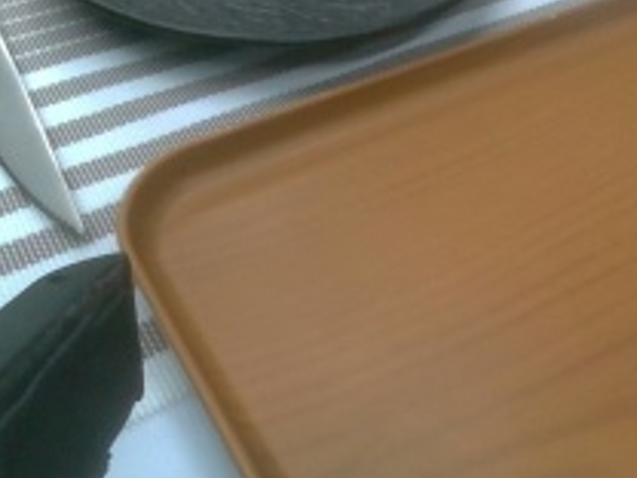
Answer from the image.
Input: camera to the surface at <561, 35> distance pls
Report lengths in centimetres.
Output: About 26.7 centimetres from the camera.
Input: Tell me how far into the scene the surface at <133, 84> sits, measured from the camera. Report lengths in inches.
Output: Its depth is about 9.8 inches.
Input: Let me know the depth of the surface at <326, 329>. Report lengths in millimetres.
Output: It's about 181 millimetres away.
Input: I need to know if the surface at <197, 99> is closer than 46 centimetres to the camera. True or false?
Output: True
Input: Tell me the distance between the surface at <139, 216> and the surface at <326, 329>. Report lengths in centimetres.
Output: That's roughly 6.4 centimetres.
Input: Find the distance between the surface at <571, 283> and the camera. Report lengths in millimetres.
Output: Roughly 193 millimetres.
